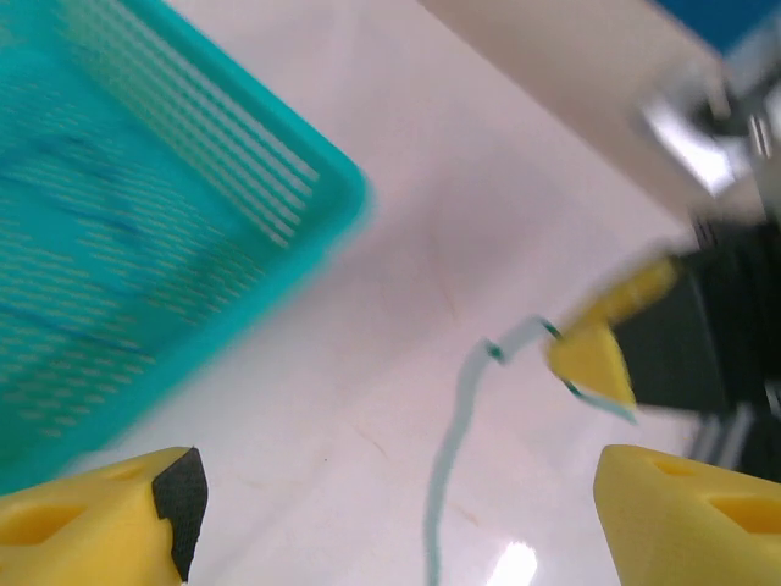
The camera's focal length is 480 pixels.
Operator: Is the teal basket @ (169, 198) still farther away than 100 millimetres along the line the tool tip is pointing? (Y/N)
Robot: Y
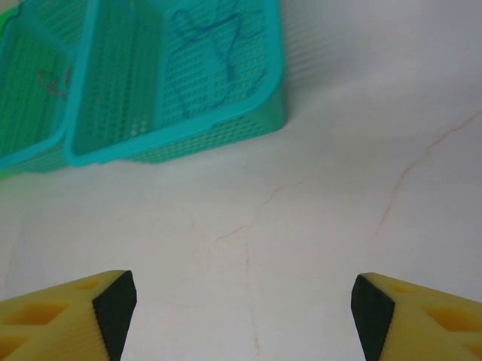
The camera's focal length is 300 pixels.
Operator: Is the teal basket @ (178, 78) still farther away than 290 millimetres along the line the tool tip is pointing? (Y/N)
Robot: Y
